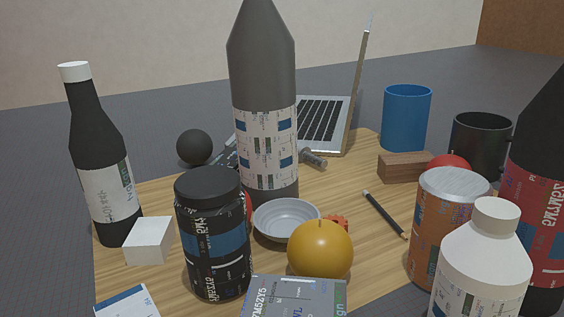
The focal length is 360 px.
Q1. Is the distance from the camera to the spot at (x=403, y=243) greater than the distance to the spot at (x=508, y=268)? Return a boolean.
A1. true

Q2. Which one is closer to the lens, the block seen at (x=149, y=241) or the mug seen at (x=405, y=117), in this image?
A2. block

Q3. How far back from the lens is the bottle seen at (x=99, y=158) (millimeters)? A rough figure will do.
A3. 416

